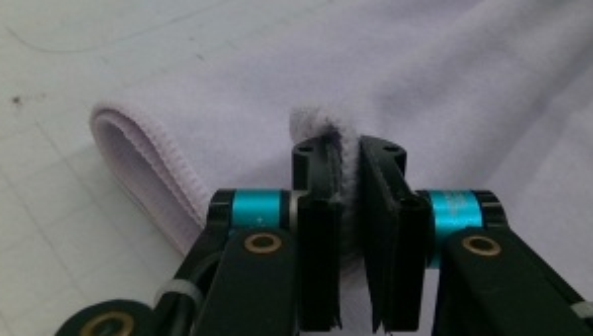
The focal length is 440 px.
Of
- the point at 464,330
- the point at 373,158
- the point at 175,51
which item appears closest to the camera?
the point at 464,330

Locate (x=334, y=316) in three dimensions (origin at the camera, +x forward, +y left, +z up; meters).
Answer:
(0.082, -0.007, -0.028)

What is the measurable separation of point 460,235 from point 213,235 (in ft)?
0.142

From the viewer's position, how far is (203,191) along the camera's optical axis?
0.123 m

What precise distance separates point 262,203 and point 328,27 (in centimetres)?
16.2

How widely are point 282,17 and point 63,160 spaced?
0.470ft

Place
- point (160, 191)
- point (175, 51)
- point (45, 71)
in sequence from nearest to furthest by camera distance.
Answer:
point (160, 191), point (45, 71), point (175, 51)

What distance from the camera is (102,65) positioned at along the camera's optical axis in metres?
0.202

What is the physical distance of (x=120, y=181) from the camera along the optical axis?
16.1 centimetres

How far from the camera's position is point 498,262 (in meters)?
0.067

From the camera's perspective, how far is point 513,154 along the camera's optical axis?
199mm

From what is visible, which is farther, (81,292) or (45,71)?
(45,71)

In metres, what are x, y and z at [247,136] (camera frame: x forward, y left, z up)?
(0.161, 0.018, 0.012)

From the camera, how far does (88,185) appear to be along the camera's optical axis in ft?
0.526

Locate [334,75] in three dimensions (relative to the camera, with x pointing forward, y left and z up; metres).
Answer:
(0.203, -0.018, 0.043)

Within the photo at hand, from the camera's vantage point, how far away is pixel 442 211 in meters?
0.081

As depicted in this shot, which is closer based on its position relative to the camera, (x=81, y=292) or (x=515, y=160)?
(x=81, y=292)

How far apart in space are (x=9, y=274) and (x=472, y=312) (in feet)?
0.448

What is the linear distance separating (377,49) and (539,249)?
0.390ft

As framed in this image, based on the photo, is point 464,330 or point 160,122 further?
point 160,122

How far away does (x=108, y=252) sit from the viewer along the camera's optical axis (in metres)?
0.145

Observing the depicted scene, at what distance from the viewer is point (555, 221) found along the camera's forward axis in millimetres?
180

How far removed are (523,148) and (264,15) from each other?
0.154m
